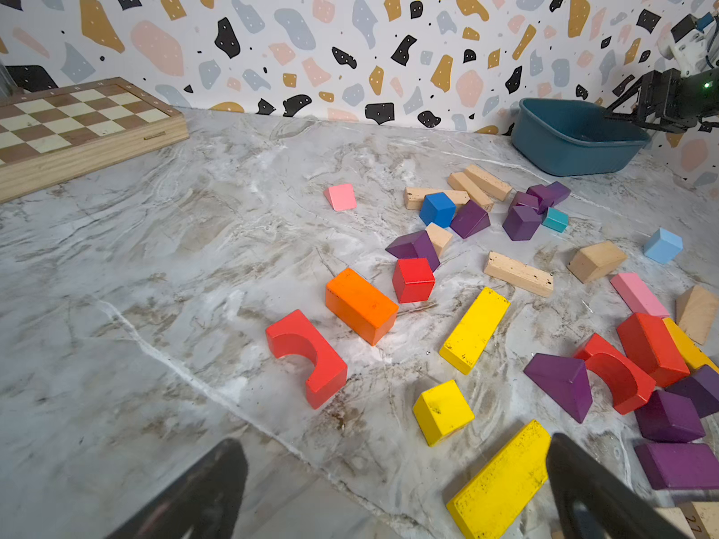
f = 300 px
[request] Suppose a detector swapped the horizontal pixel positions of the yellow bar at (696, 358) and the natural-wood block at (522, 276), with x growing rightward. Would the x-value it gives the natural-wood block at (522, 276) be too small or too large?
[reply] too large
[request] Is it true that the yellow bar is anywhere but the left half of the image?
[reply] yes
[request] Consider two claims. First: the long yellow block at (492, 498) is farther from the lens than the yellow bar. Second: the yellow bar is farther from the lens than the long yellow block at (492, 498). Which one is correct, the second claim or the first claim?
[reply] the second claim
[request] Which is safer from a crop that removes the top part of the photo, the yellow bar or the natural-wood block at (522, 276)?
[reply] the yellow bar
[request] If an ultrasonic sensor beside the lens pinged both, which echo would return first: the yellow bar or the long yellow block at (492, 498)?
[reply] the long yellow block
